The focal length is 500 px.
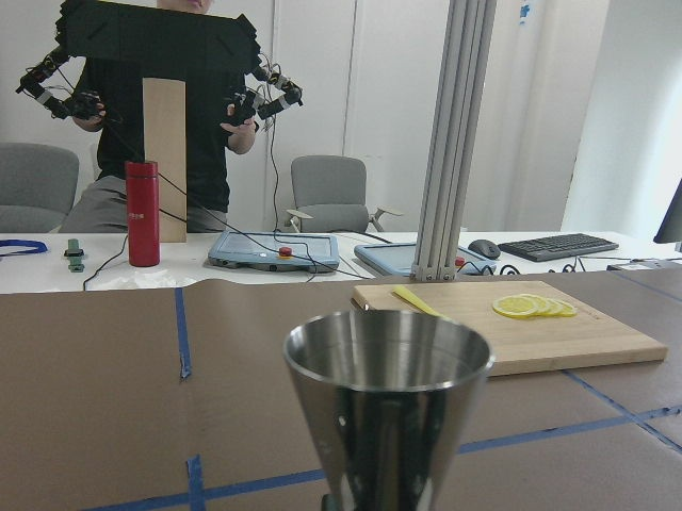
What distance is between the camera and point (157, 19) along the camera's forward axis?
3.624 ft

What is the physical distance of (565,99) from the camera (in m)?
2.42

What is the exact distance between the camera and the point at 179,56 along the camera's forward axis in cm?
114.3

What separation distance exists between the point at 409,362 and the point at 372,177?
2717mm

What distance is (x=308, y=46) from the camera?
2478 mm

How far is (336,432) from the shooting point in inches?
4.14

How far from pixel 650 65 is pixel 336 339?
2.88 meters

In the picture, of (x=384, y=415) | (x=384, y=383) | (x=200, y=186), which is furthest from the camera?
(x=200, y=186)

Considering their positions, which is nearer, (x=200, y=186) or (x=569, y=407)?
(x=569, y=407)

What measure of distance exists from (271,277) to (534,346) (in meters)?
0.62

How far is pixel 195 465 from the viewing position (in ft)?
1.20

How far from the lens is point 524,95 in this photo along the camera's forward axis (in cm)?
260.6

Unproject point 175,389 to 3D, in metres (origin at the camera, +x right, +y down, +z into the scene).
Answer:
(-0.153, 0.121, 0.457)

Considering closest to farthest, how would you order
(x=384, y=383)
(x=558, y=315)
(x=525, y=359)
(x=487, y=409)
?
(x=384, y=383) < (x=487, y=409) < (x=525, y=359) < (x=558, y=315)

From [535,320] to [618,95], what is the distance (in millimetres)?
2226

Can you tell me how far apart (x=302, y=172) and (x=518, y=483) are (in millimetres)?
2154

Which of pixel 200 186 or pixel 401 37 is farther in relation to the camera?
pixel 401 37

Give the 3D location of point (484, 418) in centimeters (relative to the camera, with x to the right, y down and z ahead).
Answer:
(13.0, 14.7, 45.3)

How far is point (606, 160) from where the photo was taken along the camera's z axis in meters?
2.47

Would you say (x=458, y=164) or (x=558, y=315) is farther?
(x=458, y=164)

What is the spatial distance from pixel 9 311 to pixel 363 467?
61.9 cm

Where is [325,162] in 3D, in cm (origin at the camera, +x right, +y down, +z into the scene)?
(-8.0, -48.0, 247.2)

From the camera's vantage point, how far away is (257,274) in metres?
1.08
